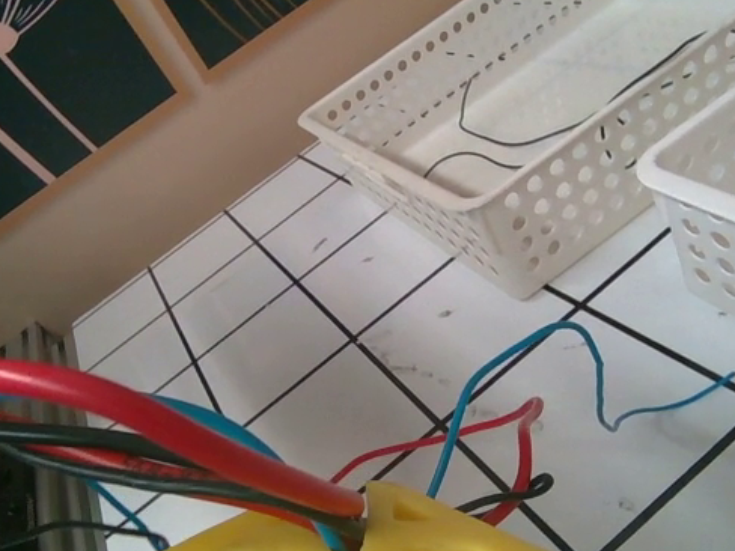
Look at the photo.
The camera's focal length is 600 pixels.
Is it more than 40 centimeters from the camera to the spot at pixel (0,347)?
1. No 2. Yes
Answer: 2
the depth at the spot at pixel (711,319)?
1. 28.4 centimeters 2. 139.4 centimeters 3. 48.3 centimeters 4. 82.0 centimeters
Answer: 1
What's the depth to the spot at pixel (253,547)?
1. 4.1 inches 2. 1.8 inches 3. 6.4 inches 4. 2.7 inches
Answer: 4
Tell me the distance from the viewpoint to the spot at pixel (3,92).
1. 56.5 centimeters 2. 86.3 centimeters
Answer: 1
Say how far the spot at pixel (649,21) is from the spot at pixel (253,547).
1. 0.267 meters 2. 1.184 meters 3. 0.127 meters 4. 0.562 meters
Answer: 4
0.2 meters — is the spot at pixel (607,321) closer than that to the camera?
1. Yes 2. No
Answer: 2
